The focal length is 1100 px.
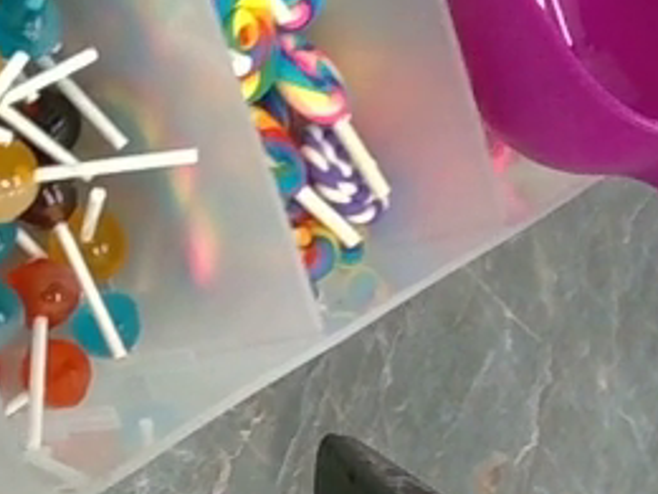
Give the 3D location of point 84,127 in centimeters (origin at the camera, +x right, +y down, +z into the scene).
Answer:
(-4.8, -2.3, 21.1)

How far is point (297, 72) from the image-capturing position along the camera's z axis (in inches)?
9.76

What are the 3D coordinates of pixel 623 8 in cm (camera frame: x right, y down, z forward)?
(6.8, -5.7, 29.4)

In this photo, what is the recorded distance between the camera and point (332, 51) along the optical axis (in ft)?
0.86

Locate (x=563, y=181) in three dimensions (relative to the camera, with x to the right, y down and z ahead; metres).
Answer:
(0.055, -0.016, 0.296)

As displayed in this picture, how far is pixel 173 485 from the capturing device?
0.24 meters

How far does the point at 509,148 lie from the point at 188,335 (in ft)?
0.33

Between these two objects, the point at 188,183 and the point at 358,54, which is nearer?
the point at 188,183

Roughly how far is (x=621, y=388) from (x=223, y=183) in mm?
246

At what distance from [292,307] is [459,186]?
7.0cm

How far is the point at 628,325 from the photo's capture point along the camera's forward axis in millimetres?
421

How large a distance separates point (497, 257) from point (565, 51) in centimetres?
11.3

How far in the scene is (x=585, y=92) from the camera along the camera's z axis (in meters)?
0.26

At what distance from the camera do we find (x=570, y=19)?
11.68 inches

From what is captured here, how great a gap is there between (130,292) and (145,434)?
54mm

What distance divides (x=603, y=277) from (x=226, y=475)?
20.0 cm

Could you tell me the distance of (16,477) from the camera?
0.15m

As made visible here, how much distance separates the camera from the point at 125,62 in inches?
7.97

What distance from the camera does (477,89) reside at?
27.1 centimetres
